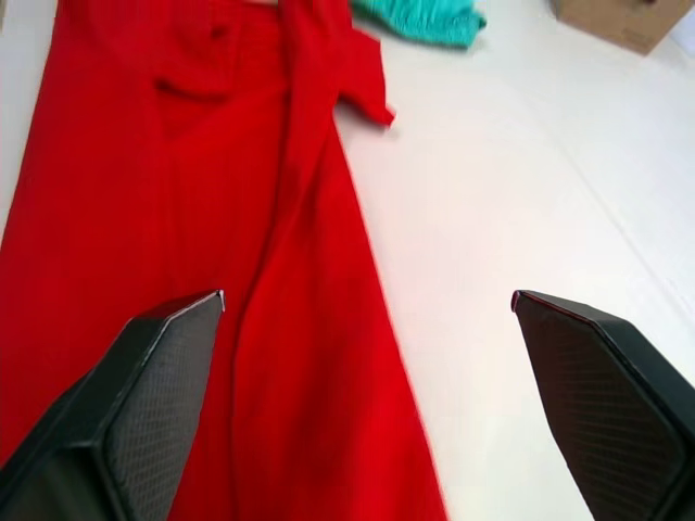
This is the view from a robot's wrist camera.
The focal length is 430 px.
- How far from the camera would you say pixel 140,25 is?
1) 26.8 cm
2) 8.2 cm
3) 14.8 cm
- 1
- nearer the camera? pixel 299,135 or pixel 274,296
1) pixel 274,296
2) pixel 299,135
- 1
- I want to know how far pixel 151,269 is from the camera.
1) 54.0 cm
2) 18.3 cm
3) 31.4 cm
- 2
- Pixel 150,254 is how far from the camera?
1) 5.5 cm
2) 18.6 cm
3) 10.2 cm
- 2
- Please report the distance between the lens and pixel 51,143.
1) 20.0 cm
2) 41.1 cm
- 1
